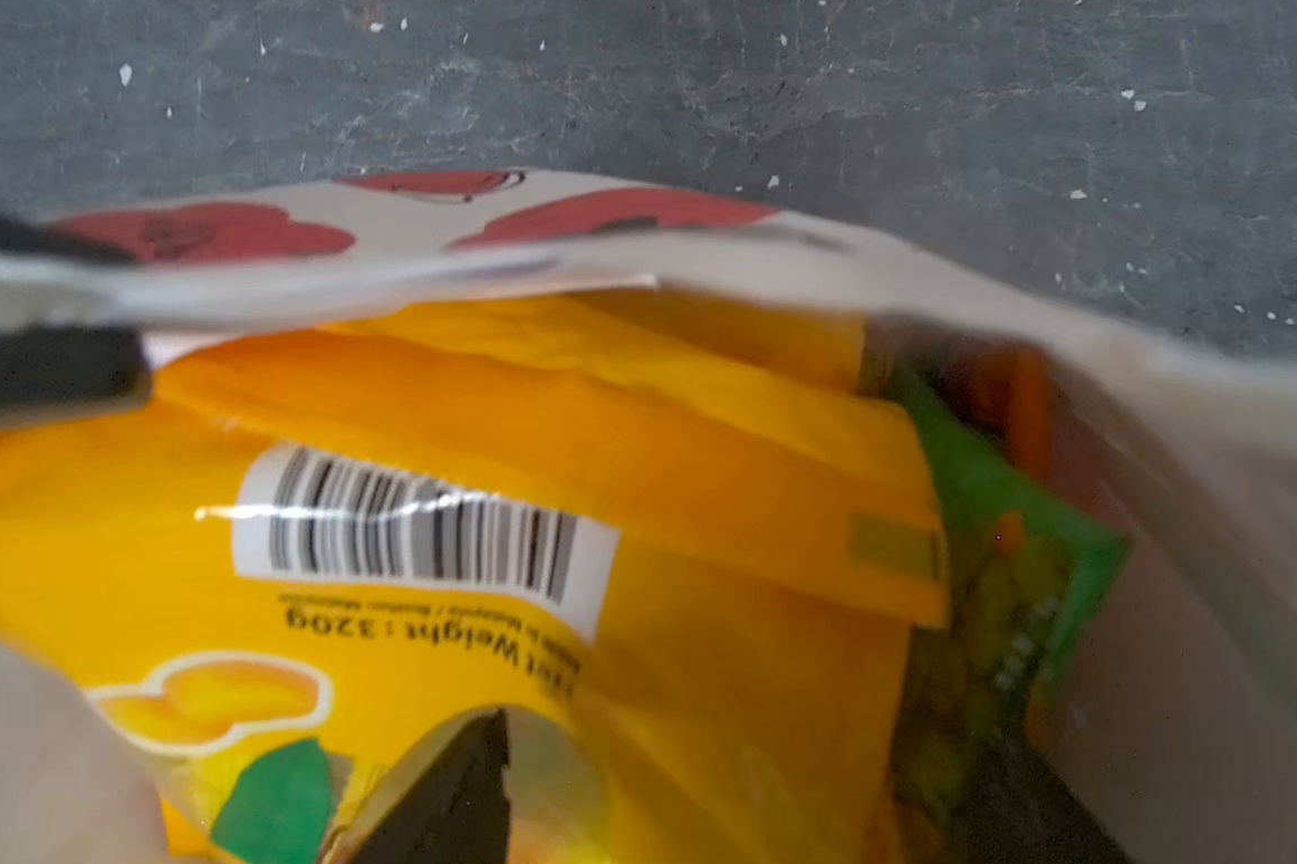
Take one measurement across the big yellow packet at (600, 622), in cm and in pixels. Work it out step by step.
Physical size ≈ 13.2 cm
Edges: (5, 642), (943, 611)
Apparent size = √((943 − 5)² + (642 − 611)²) = 939 px
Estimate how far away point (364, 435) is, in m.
0.094
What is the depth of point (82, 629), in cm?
10.5
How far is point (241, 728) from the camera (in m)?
0.121
